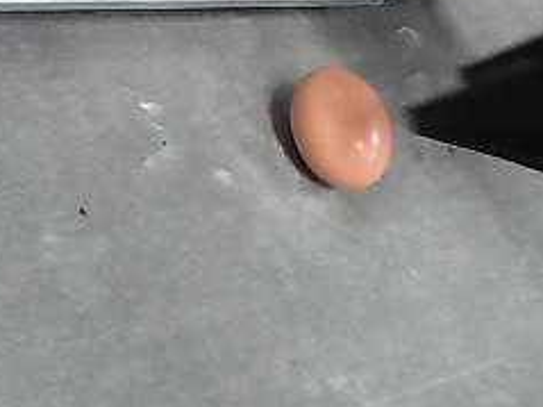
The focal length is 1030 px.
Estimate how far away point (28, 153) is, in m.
0.410
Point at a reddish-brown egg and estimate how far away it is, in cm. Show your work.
Pixel: (339, 114)
Edge pixels: (322, 69), (361, 188)
Span in the image = √((361 − 322)² + (188 − 69)²) = 125 px
Actual span ≈ 5.9 cm
Depth = focal length × actual span / span in the image = 1030 × 5.9 / 125 = 48.6 cm
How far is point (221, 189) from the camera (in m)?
0.448
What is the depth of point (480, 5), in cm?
62.3
